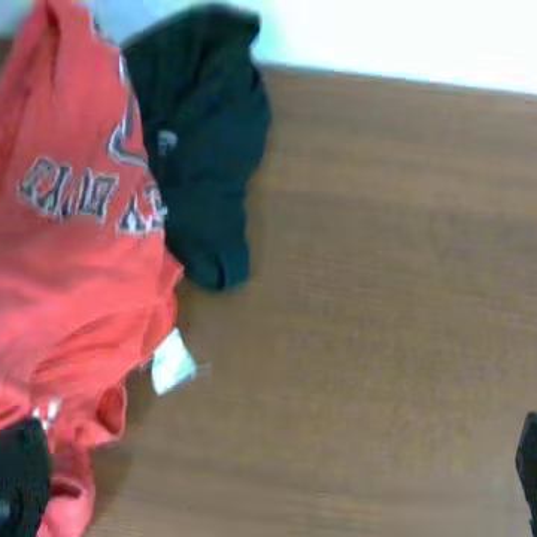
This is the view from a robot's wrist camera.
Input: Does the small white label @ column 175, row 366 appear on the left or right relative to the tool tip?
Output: left
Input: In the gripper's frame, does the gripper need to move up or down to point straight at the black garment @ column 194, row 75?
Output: up
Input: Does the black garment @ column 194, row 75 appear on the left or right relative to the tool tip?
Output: left
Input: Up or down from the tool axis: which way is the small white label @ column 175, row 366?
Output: down
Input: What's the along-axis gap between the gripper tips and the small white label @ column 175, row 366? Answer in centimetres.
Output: 22.5 cm
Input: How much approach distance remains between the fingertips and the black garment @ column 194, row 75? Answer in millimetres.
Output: 385 mm
